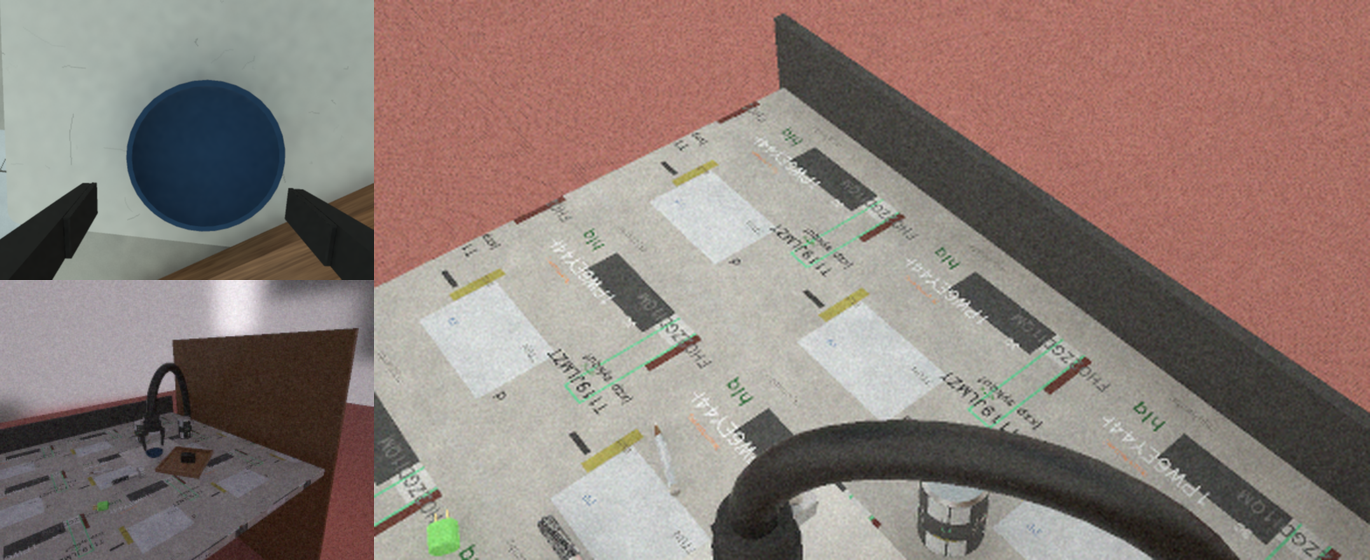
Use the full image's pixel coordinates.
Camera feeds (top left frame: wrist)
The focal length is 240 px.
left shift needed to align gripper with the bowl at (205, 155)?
No
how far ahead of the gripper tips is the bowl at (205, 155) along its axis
4.3 centimeters
